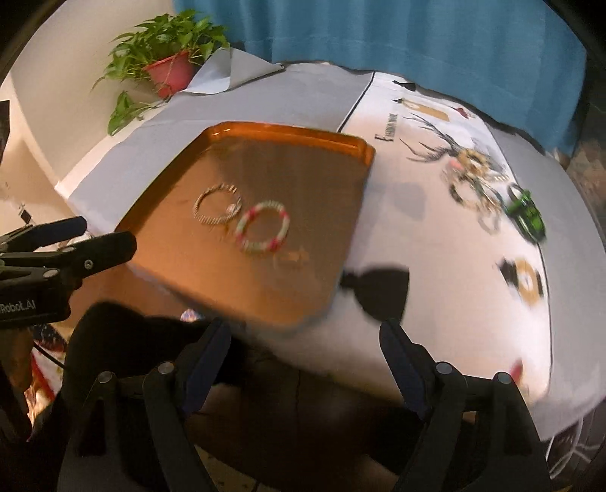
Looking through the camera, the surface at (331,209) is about 21.9 cm away.
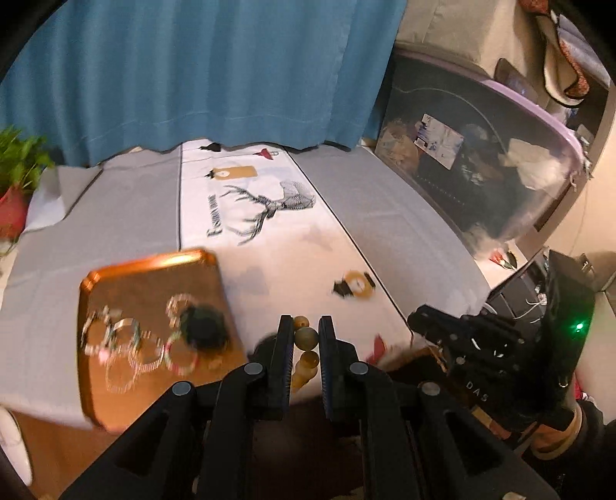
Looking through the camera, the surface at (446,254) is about 50.0 cm away.
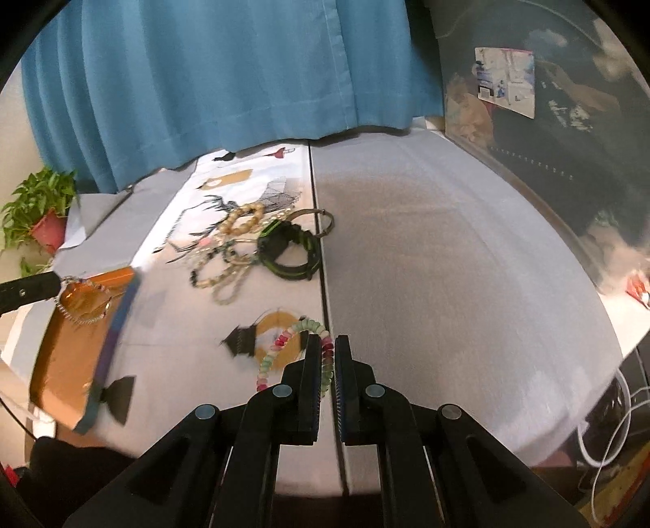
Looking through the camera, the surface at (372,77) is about 42.9 cm away.
